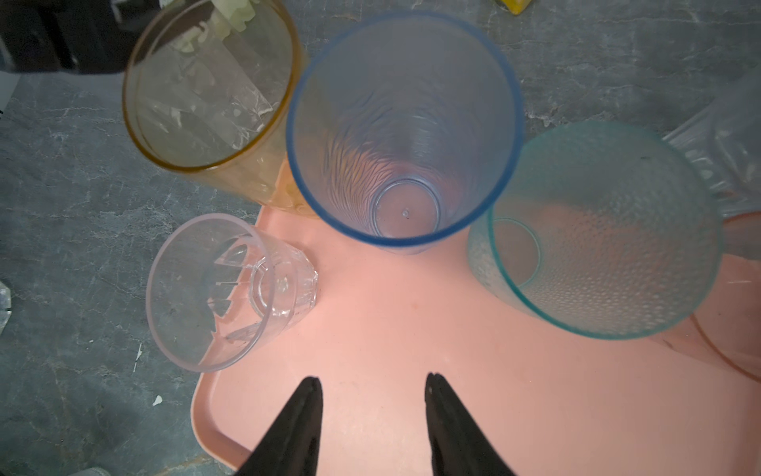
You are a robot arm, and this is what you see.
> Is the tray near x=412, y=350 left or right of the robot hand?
right
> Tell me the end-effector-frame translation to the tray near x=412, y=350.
right: 3.5 cm, down: 8.6 cm, forward: 9.1 cm
